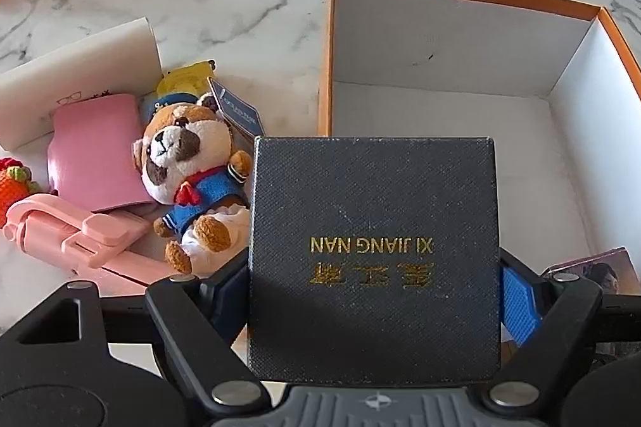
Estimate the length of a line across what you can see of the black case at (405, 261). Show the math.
Physical size ≈ 6.1 cm
Edge pixels: (250, 261), (496, 262)
Size in the image = √((496 - 250)² + (262 - 261)²) = 246 px
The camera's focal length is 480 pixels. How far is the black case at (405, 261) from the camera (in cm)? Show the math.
Distance = focal length × physical size / size in the image = 480 × 6.1 / 246 = 11.9 cm
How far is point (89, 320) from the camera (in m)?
0.073
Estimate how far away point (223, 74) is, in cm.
36.8
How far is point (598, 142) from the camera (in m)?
0.324
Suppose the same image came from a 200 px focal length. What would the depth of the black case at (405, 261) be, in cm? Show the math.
Distance = focal length × physical size / size in the image = 200 × 6.1 / 246 = 5.0 cm
